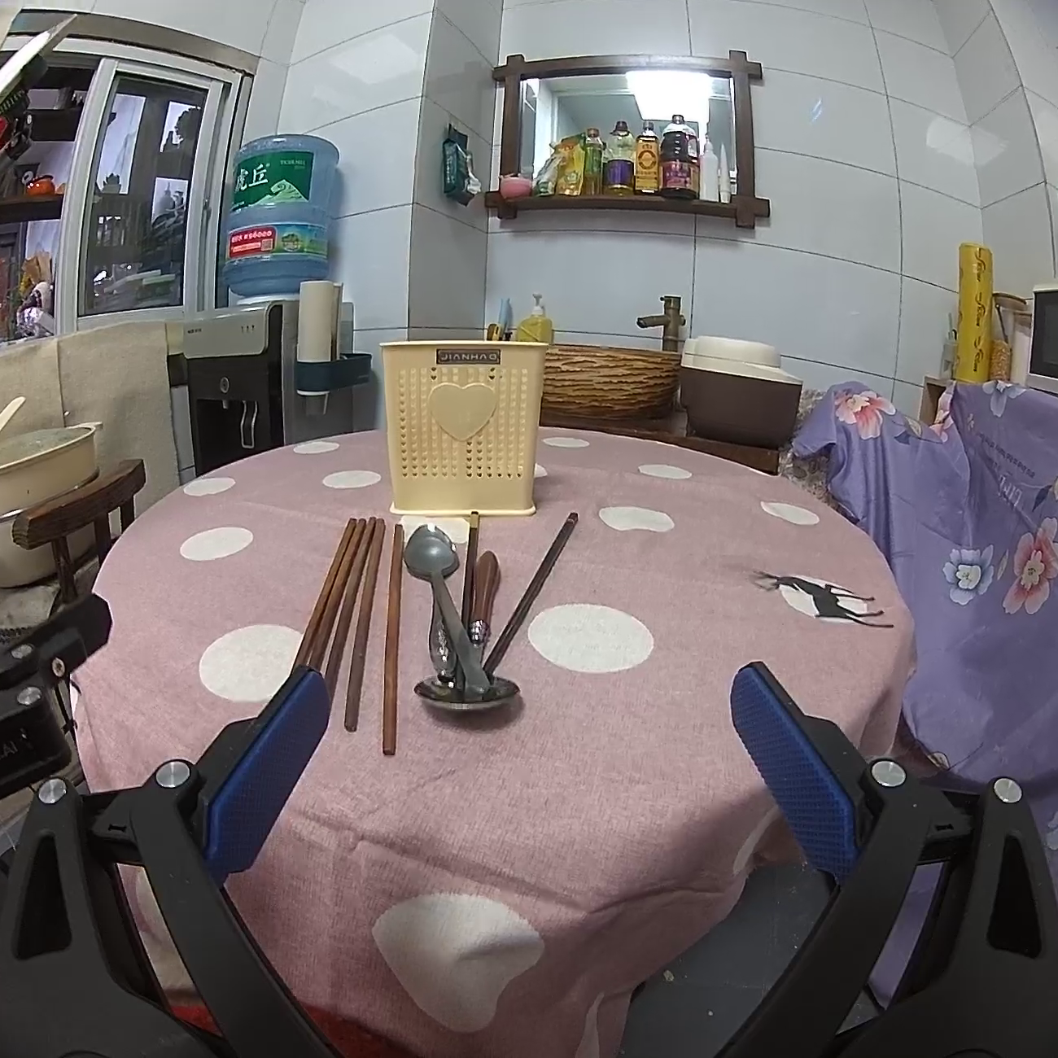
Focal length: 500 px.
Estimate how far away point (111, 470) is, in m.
0.509
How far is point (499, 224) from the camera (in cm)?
126.3
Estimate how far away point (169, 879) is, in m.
0.040
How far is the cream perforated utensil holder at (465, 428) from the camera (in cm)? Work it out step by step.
True size ≈ 13.1 cm
Edge pixels: (386, 428), (538, 428)
Size in pixels = 538 - 386 = 152 px
Depth = focal length * true size / size in pixels = 500 * 13.1 / 152 = 43.1 cm
